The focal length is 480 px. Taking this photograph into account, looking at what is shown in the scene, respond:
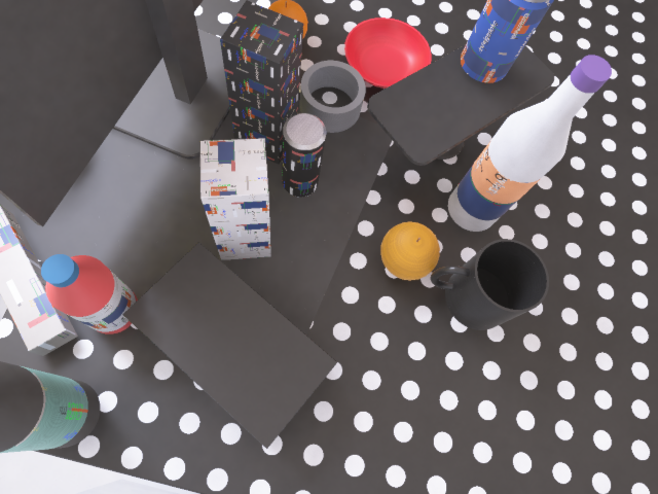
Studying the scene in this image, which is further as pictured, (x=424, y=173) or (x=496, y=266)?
(x=424, y=173)

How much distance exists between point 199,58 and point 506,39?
1.368ft

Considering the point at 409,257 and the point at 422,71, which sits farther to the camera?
the point at 422,71

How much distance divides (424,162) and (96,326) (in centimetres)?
44.3

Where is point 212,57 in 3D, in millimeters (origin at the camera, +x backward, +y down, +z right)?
(-760, -300, -185)

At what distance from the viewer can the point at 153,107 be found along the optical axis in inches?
28.21

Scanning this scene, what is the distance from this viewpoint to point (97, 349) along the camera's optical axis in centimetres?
59.7

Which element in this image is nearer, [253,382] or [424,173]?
[253,382]

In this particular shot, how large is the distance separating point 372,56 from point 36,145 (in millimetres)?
531

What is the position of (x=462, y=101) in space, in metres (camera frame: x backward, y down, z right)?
(-0.646, -0.196, 0.179)

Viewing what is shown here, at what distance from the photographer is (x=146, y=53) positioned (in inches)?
23.93

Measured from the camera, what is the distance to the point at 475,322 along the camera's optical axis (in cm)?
62.8

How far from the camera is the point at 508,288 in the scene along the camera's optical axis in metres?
0.668

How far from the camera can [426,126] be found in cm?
62.6

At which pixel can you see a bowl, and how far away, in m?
(386, 50), 0.808 m

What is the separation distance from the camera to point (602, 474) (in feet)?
1.985

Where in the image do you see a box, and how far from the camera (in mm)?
(236, 197), 484 mm

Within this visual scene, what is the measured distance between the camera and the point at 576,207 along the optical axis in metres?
0.741

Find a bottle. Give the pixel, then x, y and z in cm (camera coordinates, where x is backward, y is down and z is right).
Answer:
(87,291), at (-49.0, 4.6, -24.6)

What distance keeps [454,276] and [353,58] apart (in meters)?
0.395
